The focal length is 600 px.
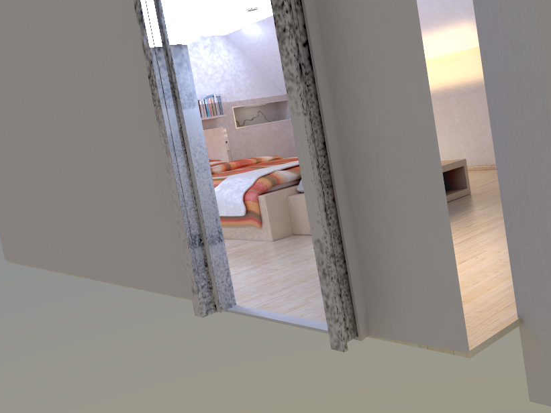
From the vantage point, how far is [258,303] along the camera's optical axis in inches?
117

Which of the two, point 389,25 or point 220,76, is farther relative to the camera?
point 220,76

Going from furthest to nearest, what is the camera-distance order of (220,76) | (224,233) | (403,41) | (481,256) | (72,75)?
(220,76) > (224,233) > (72,75) > (481,256) > (403,41)

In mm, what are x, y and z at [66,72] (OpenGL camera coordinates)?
(-1403, 900, -3969)

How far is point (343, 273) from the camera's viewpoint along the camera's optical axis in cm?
226

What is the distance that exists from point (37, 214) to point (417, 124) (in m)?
4.03

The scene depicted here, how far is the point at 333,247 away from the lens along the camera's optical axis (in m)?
2.23

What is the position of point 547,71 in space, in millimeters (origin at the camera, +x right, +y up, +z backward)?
(893, 443, -1943)

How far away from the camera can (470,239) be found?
139 inches

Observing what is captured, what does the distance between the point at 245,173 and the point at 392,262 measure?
3027mm

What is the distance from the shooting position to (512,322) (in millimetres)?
2156

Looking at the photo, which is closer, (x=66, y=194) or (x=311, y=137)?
(x=311, y=137)

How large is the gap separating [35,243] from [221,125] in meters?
3.30

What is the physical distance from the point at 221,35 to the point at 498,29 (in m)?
6.33

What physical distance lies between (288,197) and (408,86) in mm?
2737

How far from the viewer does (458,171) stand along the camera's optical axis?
5.10 m

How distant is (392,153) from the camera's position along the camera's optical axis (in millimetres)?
2027

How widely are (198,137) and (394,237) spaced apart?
1.19 m

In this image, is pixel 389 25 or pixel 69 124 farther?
pixel 69 124

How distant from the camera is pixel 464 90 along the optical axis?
21.3 feet

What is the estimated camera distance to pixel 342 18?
2061mm

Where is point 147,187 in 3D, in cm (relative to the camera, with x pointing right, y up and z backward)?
(-74, 11, -344)

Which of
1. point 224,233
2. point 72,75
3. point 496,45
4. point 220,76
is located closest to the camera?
point 496,45
